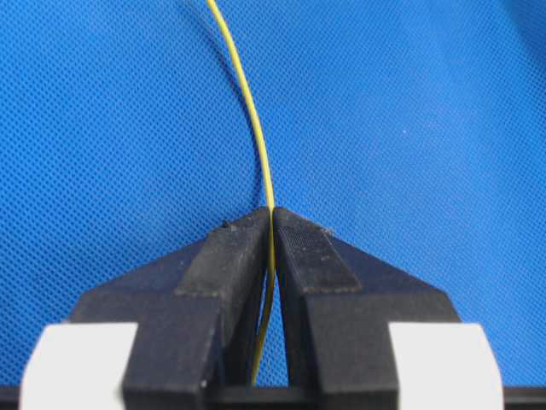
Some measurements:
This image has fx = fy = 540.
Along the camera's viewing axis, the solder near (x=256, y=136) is six inches out.
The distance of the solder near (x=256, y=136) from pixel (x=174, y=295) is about three inches.
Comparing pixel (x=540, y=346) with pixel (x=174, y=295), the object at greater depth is pixel (x=540, y=346).
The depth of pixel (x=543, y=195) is seven inches.
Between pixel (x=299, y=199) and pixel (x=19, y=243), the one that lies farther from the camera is pixel (x=299, y=199).
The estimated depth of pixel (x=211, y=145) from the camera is six inches.
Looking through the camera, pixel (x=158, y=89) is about six inches away.
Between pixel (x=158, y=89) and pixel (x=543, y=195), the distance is five inches.
